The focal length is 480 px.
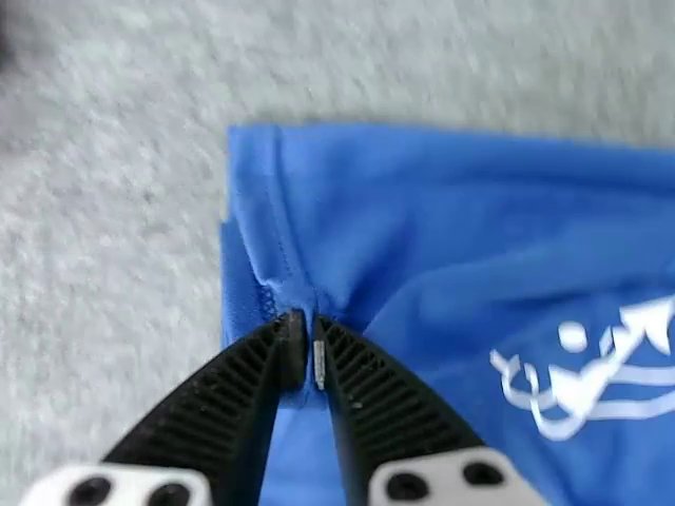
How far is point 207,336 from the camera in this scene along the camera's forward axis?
0.214 m

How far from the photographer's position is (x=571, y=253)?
173mm

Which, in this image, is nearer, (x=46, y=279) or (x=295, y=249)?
(x=295, y=249)

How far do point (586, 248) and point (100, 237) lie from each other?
18.9cm

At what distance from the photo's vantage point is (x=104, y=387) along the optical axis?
220 millimetres

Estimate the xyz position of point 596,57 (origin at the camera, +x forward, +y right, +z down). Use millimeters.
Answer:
(192, 108, -76)

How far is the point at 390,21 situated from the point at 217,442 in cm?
16.1

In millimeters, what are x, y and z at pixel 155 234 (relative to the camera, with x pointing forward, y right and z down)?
(200, -71, -6)

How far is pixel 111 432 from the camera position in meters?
0.227

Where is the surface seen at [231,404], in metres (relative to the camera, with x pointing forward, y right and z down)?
(0.094, -0.018, 0.030)

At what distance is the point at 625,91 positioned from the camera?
0.196 meters

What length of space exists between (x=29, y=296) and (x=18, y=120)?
74 mm

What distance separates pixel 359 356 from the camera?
11.0 centimetres

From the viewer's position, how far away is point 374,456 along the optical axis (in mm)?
82

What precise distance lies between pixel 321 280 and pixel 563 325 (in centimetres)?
9.2

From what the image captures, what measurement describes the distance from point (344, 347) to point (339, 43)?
0.401 ft

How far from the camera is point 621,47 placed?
192 mm

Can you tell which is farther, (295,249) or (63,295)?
(63,295)

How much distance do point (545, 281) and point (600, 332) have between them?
31 mm

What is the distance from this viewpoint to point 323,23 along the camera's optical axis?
18.2cm
